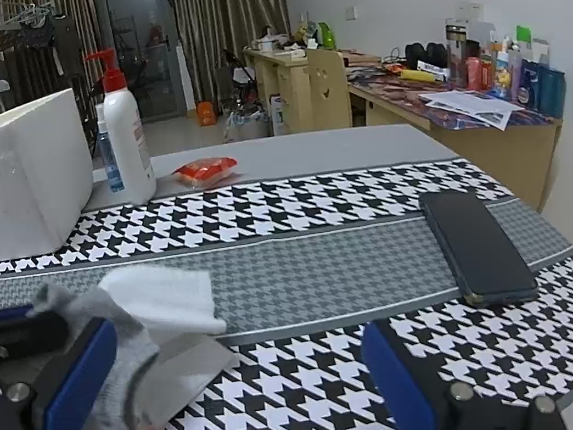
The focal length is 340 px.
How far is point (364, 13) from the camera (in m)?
1.654
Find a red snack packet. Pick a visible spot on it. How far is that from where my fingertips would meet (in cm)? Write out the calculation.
Where the fingertips would meet: pixel (241, 322), depth ≈ 12.9 cm
Red snack packet: pixel (202, 173), depth ≈ 41.9 cm
Ahead = object depth - fingertip depth = 41.9 - 12.9 = 29.0 cm
Right of the fingertips ≈ -4.6 cm
Down from the fingertips ≈ -10.6 cm
Straight-line distance = √(ahead² + right² + down²) = √(29.0² + (-4.6)² + (-10.6)²) = 31.2 cm
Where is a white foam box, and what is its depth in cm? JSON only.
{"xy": [10, 185], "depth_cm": 30.0}
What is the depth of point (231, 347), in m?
0.222
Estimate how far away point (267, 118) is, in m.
2.553
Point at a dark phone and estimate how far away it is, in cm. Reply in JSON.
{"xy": [486, 262], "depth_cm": 22.5}
